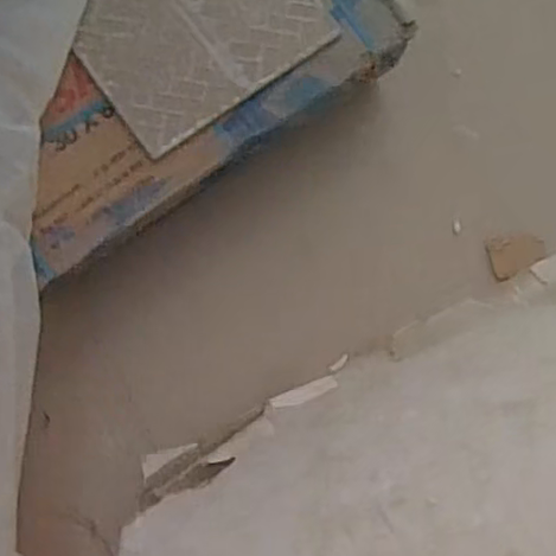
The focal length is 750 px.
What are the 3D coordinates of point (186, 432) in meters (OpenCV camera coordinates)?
(-0.141, 0.239, 1.172)

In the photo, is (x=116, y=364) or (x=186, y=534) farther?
(x=116, y=364)

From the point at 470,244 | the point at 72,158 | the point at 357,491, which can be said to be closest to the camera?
the point at 357,491

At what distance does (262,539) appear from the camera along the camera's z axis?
0.766 meters

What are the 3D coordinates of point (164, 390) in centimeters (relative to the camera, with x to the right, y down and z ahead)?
(-17.5, 17.4, 116.6)

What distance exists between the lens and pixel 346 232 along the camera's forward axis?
4.048 feet

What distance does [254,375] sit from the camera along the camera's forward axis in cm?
122.0

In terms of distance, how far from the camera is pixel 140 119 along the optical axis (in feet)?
3.255

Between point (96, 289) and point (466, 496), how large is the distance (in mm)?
639

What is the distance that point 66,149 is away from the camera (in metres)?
0.970

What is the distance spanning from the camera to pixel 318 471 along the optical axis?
2.866 ft

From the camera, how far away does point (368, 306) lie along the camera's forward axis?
3.984 ft

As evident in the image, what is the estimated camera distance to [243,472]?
3.139 ft

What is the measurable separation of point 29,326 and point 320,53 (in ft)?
1.687

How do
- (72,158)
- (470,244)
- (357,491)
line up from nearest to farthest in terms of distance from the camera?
(357,491), (72,158), (470,244)

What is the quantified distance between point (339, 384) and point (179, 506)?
0.283 m

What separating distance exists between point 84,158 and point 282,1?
0.335 m

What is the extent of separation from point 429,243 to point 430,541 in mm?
601

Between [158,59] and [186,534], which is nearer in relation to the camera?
[186,534]

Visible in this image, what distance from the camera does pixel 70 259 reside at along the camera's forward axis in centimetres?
98.2

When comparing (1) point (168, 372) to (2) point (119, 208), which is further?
(1) point (168, 372)

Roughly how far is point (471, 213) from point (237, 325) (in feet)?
1.348

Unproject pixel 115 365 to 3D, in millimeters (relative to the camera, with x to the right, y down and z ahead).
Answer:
(-242, 131, 1134)
